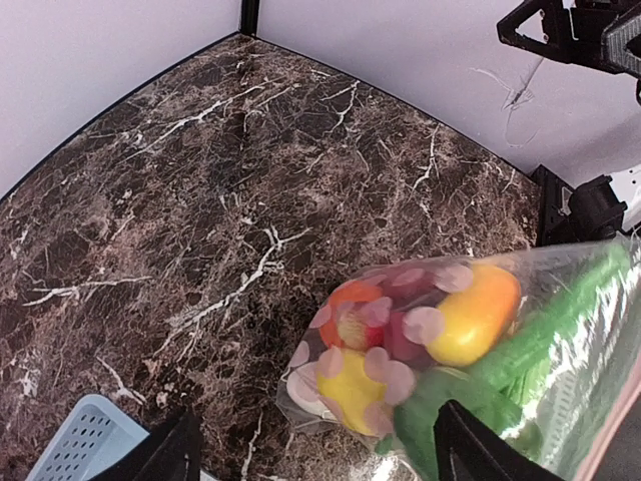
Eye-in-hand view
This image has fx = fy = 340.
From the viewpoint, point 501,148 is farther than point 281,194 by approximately 0.194 meters.
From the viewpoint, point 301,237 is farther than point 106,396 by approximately 0.132 meters.
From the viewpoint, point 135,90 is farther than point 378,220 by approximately 0.068 meters.
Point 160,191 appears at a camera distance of 0.406 meters.
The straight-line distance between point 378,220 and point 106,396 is 0.378 meters.
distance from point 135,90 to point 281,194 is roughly 0.346 meters
